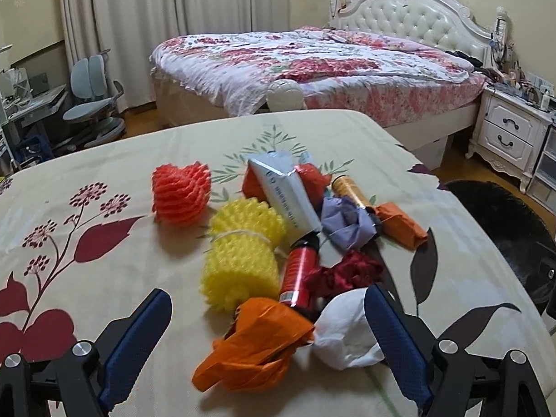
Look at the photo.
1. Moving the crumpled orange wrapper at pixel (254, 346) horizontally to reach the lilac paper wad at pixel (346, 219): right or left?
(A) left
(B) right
B
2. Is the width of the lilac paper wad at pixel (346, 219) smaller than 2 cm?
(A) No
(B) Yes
A
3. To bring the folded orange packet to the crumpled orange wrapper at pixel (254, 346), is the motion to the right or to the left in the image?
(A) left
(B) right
A
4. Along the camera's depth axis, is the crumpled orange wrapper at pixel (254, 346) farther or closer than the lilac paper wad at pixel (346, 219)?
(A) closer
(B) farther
A
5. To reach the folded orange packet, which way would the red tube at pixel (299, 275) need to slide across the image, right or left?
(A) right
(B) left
A
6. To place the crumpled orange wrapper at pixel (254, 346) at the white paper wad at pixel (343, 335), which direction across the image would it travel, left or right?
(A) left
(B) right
B
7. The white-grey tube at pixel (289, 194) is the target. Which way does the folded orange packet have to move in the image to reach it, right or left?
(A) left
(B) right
A
